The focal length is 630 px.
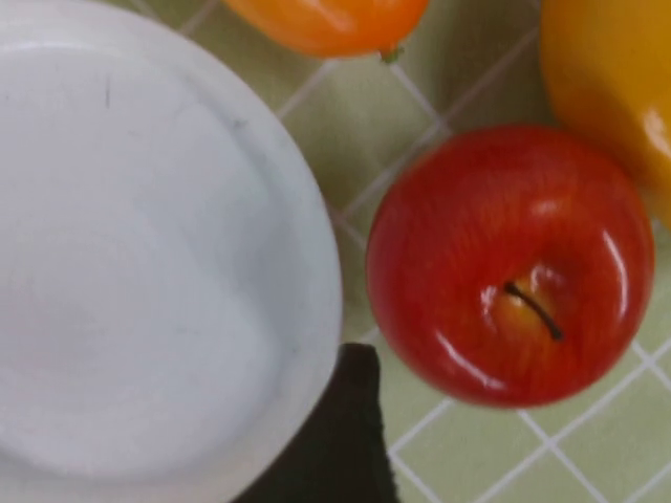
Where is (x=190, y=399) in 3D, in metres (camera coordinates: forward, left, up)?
(0.237, 0.053, -0.052)

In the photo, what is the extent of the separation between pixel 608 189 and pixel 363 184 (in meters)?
0.085

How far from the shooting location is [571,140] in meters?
0.169

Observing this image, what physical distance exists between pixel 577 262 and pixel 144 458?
0.172 m

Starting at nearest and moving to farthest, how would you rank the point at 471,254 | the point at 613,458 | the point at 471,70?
the point at 471,254, the point at 471,70, the point at 613,458

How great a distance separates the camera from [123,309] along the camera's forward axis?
0.756 ft

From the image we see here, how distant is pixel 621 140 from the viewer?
0.171 metres

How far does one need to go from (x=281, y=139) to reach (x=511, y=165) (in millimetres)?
77

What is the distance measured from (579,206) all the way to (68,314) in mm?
176

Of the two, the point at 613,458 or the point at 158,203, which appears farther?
the point at 613,458

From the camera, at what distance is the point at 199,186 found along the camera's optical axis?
22.1 centimetres

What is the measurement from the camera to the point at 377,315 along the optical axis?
0.187 m

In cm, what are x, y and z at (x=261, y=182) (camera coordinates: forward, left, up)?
(21.9, 2.4, 2.7)

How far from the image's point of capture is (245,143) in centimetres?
21.4

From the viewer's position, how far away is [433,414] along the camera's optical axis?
0.242m

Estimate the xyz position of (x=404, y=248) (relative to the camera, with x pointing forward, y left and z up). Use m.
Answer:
(0.173, -0.020, 0.003)

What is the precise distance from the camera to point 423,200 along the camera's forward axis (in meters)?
0.171

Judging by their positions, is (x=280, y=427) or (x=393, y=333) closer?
(x=393, y=333)

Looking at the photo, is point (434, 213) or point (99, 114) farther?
point (99, 114)

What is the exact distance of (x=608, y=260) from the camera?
0.164 meters

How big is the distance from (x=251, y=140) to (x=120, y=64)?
0.162ft

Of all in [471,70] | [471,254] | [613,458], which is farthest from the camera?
[613,458]

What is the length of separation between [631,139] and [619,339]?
53 millimetres
